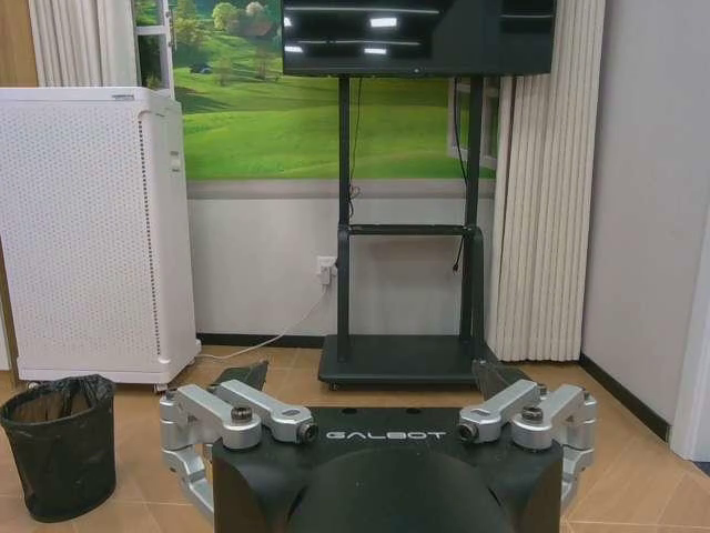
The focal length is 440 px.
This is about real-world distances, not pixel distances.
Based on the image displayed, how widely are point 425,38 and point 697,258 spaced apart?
1.10 metres

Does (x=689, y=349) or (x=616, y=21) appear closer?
(x=689, y=349)

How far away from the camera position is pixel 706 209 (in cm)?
115.8

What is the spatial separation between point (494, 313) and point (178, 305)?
125.5 cm

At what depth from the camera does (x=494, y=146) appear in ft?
5.90

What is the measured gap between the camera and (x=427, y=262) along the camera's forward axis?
1926 millimetres

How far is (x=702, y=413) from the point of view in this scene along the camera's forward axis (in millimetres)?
1185

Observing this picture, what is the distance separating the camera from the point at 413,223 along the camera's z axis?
1.90m

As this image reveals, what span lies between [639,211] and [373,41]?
1081mm

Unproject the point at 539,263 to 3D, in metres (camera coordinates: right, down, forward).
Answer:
(0.769, -0.020, 1.746)

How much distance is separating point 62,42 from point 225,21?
0.63 metres

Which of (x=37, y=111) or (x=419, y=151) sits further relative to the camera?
(x=419, y=151)

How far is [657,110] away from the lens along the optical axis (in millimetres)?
1351

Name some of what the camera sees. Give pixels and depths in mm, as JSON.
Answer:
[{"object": "appliance", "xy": [93, 233], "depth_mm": 1444}, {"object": "bin", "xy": [60, 444], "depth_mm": 937}]

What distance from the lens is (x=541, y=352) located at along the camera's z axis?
1.81 metres

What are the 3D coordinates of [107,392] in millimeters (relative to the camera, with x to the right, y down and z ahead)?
(-588, 301, 1046)

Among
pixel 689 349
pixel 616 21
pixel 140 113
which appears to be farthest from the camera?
pixel 616 21

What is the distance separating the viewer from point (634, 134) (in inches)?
57.68
